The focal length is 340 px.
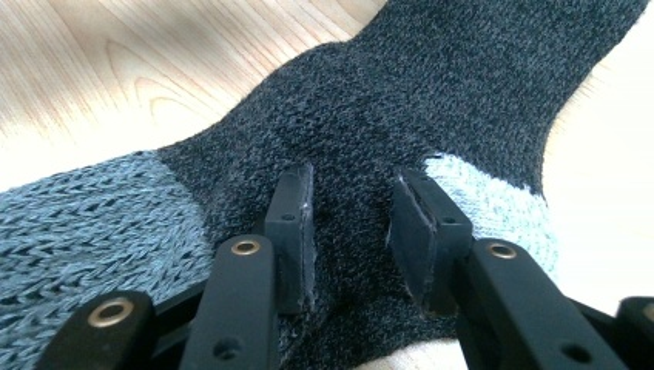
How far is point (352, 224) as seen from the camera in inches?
3.98

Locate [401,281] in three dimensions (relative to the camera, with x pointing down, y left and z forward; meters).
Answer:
(0.028, -0.022, 0.098)

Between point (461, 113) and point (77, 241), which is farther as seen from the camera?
point (461, 113)

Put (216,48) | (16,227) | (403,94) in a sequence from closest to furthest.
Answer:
1. (16,227)
2. (403,94)
3. (216,48)

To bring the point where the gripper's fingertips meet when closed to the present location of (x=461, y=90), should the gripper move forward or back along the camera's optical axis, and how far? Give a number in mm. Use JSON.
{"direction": "forward", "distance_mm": 36}

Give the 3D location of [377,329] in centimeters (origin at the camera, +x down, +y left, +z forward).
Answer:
(4.0, -1.4, 9.3)

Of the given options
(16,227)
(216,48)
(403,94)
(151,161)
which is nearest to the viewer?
(16,227)

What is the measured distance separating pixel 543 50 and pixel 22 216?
22.0 centimetres

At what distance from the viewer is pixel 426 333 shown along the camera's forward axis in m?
0.094

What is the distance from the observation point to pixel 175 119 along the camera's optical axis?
0.471 feet

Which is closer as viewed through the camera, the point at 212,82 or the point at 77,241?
the point at 77,241

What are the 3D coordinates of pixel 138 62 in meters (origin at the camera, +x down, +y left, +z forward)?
(-0.058, 0.089, 0.157)

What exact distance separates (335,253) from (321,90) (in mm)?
57

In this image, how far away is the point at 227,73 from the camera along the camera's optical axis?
15.8cm

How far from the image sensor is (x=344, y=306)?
0.315ft

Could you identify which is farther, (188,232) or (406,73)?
(406,73)

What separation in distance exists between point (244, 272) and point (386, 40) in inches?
5.48

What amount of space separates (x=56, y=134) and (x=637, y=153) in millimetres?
254

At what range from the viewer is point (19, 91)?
0.474ft

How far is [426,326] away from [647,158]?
0.463 feet

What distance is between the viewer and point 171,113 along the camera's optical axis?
0.145 meters

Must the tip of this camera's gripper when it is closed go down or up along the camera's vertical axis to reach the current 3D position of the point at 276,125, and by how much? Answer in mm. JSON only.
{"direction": "up", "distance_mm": 25}

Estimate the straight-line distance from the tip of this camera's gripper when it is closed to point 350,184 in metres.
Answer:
0.011

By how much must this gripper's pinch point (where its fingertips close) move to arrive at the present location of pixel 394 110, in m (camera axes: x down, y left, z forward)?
(-0.034, -0.016, 0.013)

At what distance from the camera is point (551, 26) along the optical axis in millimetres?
172

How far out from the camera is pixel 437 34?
164mm

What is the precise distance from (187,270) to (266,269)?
0.138 ft
